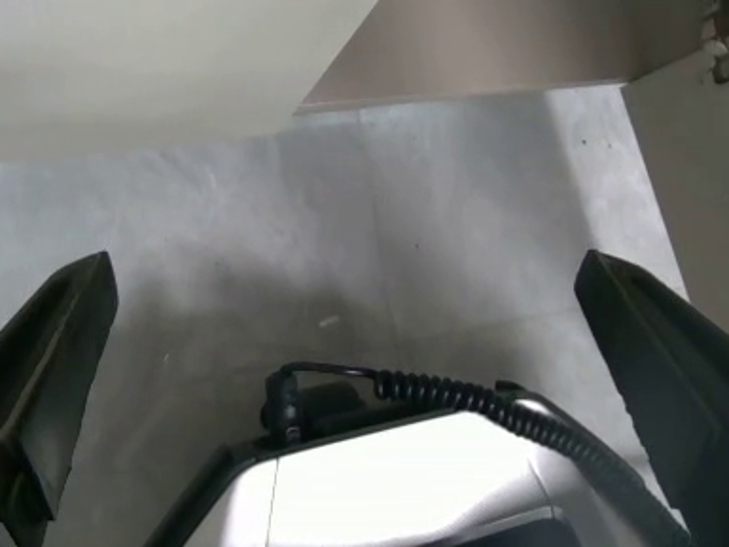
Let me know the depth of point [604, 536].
approx. 500 mm
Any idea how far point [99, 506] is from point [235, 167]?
approx. 375 mm
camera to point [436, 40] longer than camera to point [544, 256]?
nope
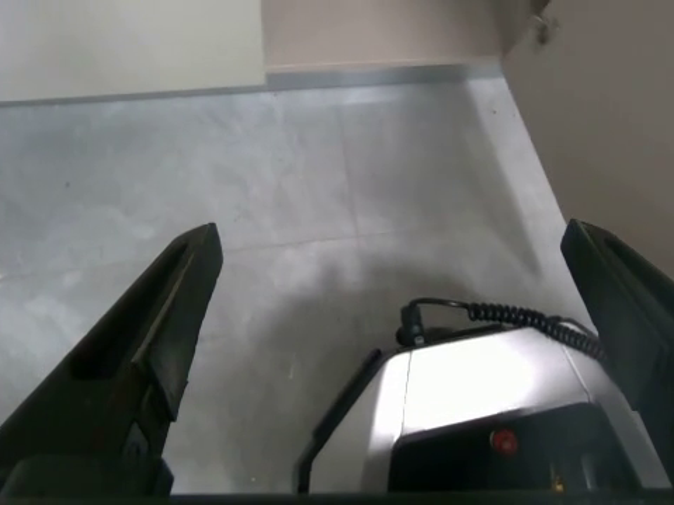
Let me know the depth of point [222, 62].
approx. 632 mm
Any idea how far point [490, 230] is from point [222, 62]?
approx. 514 mm
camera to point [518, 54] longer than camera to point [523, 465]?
yep
